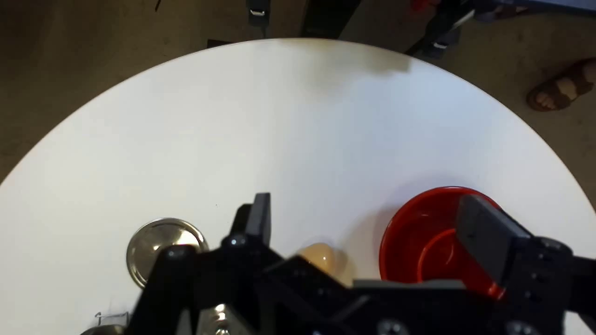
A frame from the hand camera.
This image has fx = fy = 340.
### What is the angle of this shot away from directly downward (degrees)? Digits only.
5

